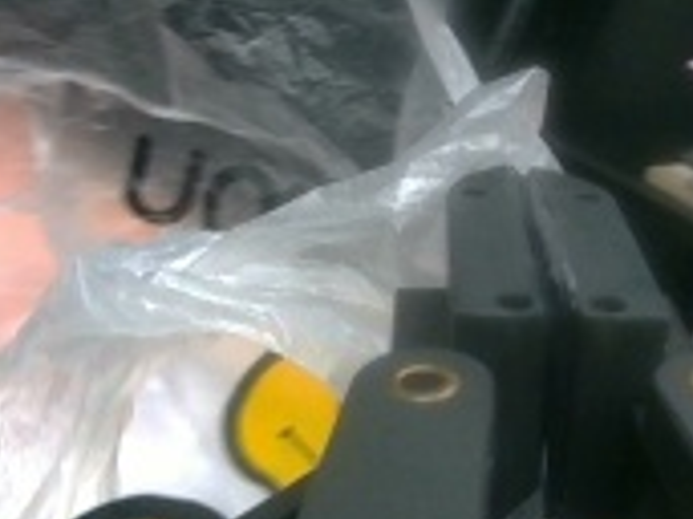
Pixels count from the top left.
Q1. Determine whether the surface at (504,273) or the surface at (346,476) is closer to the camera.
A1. The surface at (346,476).

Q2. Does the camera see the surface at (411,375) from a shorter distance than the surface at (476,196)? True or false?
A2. True.

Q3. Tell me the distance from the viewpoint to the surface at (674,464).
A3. 6.8 centimeters.

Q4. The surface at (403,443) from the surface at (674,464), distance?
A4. 2.2 centimeters.

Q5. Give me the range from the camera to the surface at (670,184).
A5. 123.1 centimeters.

